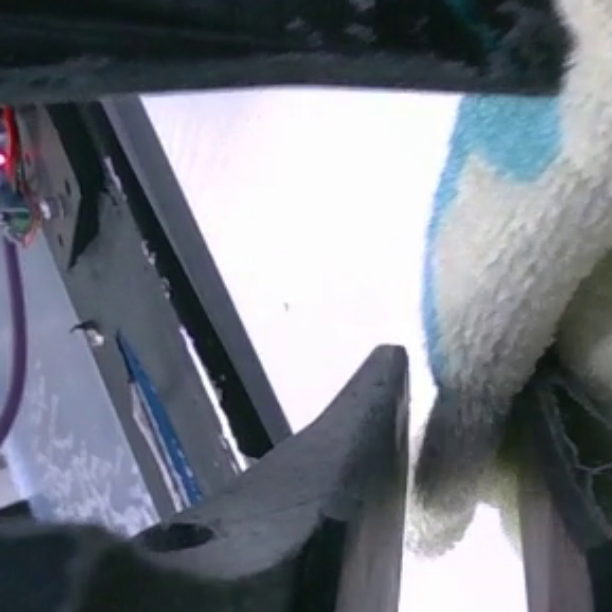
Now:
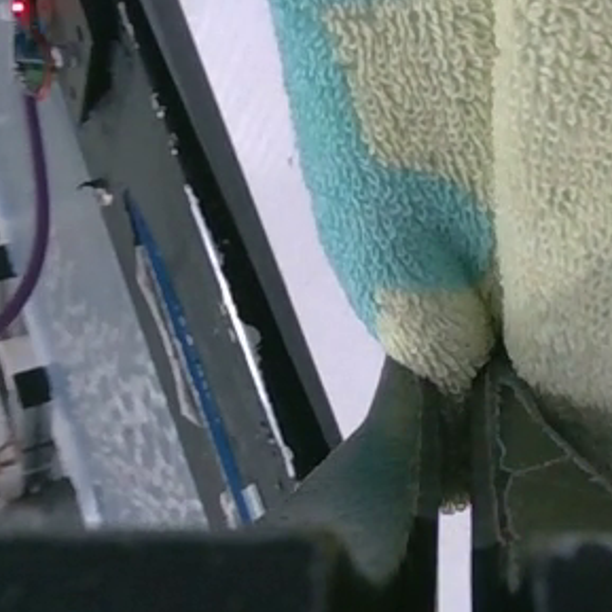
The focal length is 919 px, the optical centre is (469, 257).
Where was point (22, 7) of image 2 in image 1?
[4, 159]
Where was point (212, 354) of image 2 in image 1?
[214, 486]
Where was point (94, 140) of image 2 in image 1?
[82, 284]
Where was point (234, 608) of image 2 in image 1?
on the gripper
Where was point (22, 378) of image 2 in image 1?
[4, 513]
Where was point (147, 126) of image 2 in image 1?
[137, 270]
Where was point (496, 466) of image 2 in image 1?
on the gripper
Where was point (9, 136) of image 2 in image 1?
out of view
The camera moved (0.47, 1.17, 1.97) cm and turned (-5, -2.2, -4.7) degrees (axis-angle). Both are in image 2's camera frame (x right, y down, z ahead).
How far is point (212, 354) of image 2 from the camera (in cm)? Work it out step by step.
Match in image 1: (214, 486)
Lens distortion: small
Without the rotation = (214, 486) rotated by (5, 2.2, 4.7) degrees = (241, 381)
Parallax in x = 241 - 212 = 29 px
Pixels from centre = 241 - 469 = -228 px
Depth = (focal length * move right - pixels from centre * move ahead) / parallax = (919 * 0.47 - (-228) * 1.97) / 29 = (431.93 - (-449.16)) / 29 = 881.09 / 29 = 30.4 cm
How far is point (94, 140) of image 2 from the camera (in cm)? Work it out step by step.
Match in image 1: (82, 284)
Lens distortion: small
Without the rotation = (82, 284) rotated by (5, 2.2, 4.7) degrees = (124, 174)
Parallax in y = 174 - 140 = 34 px
Pixels from centre = 174 - 257 = -83 px
Depth = (focal length * move down - pixels from centre * move ahead) / parallax = (919 * 1.17 - (-83) * 1.97) / 34 = (1075.23 - (-163.51)) / 34 = 1238.74 / 34 = 36.4 cm
